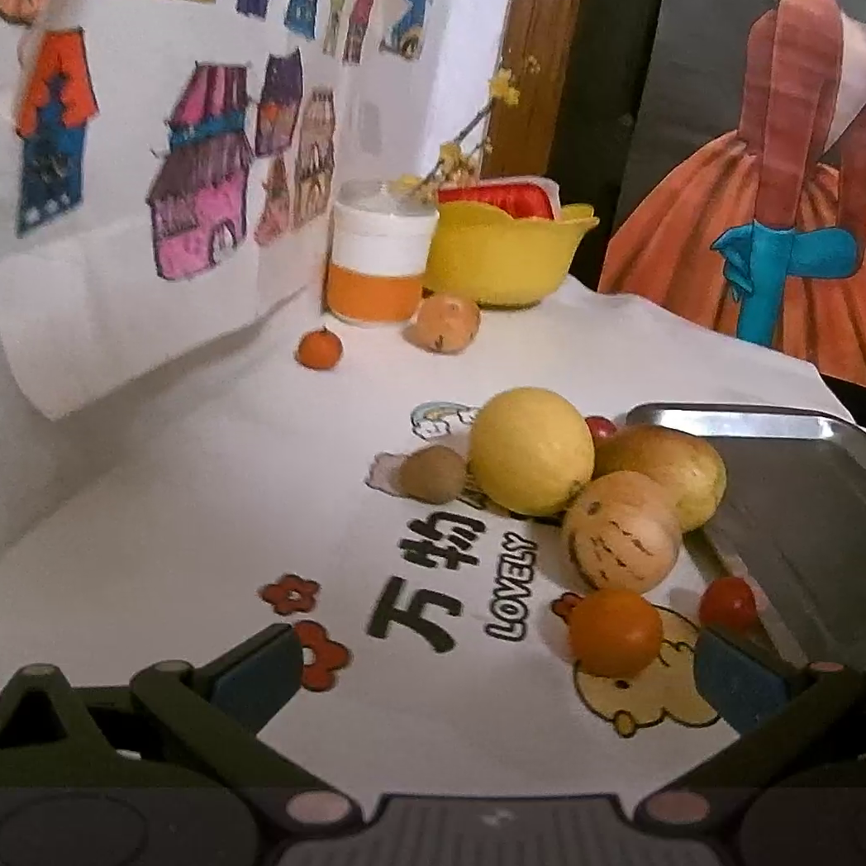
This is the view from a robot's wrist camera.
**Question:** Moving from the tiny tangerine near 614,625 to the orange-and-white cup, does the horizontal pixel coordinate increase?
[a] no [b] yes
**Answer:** [a] no

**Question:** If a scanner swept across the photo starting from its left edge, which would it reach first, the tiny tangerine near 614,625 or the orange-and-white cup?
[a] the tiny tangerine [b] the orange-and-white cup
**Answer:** [b] the orange-and-white cup

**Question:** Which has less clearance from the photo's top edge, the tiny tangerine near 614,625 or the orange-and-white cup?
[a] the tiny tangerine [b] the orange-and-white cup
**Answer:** [b] the orange-and-white cup

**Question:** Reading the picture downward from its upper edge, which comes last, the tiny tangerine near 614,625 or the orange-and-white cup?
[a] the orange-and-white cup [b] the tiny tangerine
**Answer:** [b] the tiny tangerine

